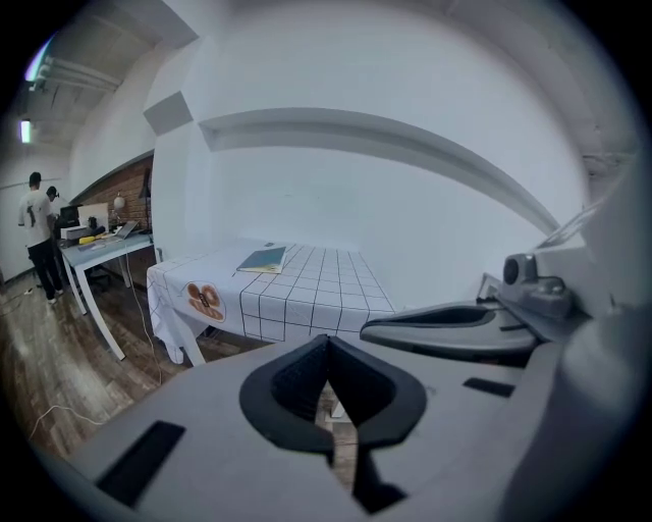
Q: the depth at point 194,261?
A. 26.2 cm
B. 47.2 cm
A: B
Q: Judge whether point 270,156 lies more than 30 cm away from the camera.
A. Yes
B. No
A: A
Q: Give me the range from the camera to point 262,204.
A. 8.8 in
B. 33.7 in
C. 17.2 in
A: B
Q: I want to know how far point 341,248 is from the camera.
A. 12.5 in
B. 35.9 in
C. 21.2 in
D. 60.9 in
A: B
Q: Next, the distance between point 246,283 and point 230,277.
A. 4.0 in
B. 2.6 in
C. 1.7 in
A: B
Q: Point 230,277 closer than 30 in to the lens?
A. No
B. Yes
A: B
